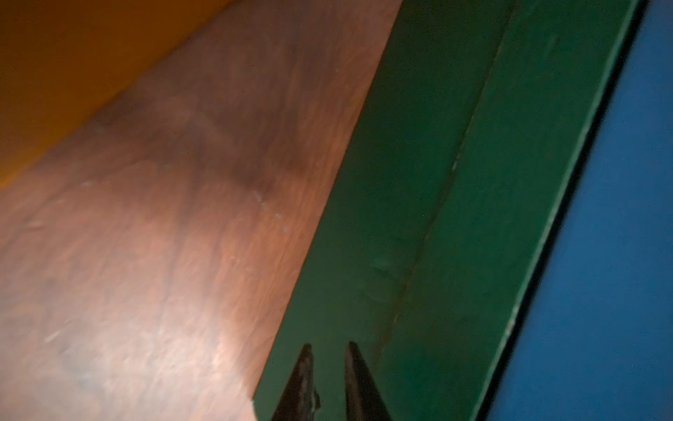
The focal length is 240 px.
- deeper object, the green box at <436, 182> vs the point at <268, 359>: point at <268, 359>
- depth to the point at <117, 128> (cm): 9.4
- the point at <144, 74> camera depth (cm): 9.5
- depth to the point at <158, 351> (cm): 12.4
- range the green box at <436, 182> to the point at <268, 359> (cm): 15.3
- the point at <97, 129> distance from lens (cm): 9.1
